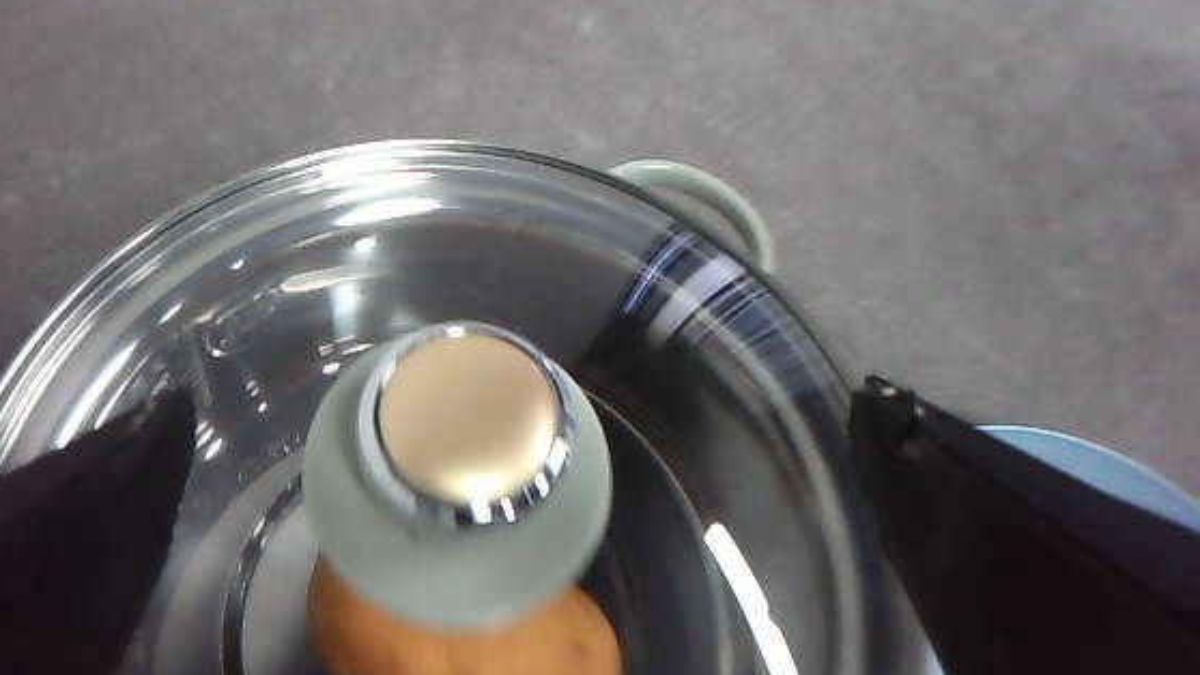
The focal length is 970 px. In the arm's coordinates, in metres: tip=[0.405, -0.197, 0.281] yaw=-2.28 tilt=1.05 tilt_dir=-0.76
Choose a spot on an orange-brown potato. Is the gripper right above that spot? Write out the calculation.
Orange-brown potato: pixel (543, 671)
Where the gripper would land: (488, 637)
Error right in the picture: about 0.017 m
Error up in the picture: about 0.009 m (measured parallel to the ground, though from here the point appears below the landing spot)
Picture right, in the arm's axes = (cos(yaw), sin(yaw)) = (cos(-2.28), sin(-2.28)) = (-0.651, -0.759)
Picture up, in the arm's axes = (-sin(yaw), cos(yaw)) = (0.759, -0.651)
Move = error right * picture right + error up * picture up = 0.017 * (-0.651, -0.759) + 0.009 * (0.759, -0.651) = (-0.004, -0.019) m
New position = tip + move = (0.405, -0.197) + (-0.004, -0.019) = (0.401, -0.216) m
Length of the move = sqrt((-0.004)^2 + (-0.019)^2) = 0.019 m
Lined up (within 0.02 m)? 0.019 < 0.02, so yes
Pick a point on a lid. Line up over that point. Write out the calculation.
Lid: pixel (738, 581)
Where the gripper would land: (488, 637)
Error right in the picture: about 0.084 m
Error up in the picture: about 0.046 m
Picture right, in the arm's axes = (cos(yaw), sin(yaw)) = (cos(-2.28), sin(-2.28)) = (-0.651, -0.759)
Picture up, in the arm's axes = (-sin(yaw), cos(yaw)) = (0.759, -0.651)
Move = error right * picture right + error up * picture up = 0.084 * (-0.651, -0.759) + 0.046 * (0.759, -0.651) = (-0.020, -0.094) m
New position = tip + move = (0.405, -0.197) + (-0.020, -0.094) = (0.385, -0.291) m
Length of the move = sqrt((-0.020)^2 + (-0.094)^2) = 0.096 m
Already lined up (within 0.02 m)? 0.096 >= 0.02, so no
